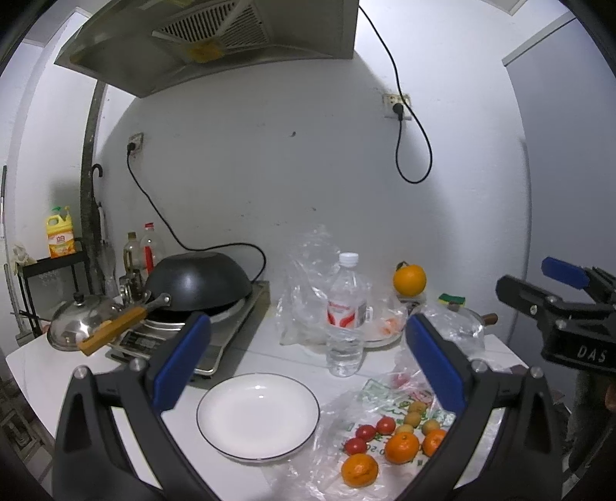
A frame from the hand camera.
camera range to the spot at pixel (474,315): 421 millimetres.
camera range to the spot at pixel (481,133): 582 millimetres.
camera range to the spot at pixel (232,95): 656 millimetres.
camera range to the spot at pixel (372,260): 697 millimetres.
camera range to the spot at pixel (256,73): 634 millimetres.
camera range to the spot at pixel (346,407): 283 millimetres.
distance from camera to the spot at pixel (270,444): 230 millimetres.
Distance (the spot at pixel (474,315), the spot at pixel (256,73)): 959 millimetres.
